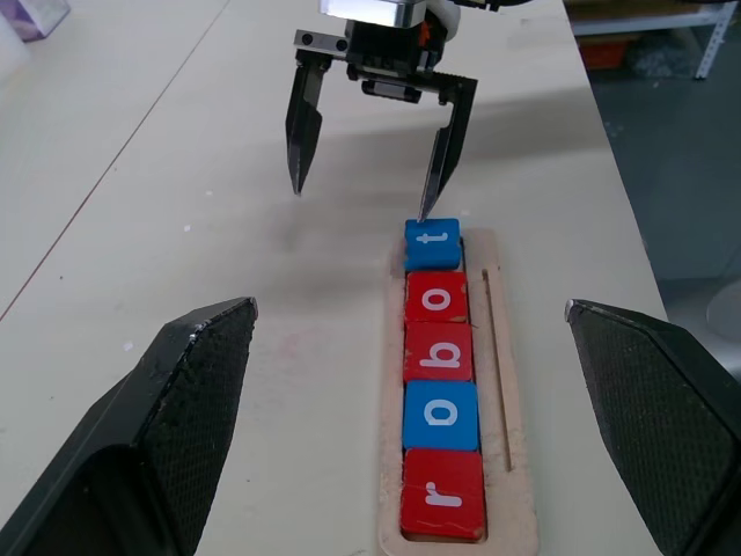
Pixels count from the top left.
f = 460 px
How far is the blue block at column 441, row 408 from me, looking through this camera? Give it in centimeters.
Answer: Its depth is about 19.3 centimeters.
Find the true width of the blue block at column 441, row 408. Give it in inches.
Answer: Maybe 1.2 inches.
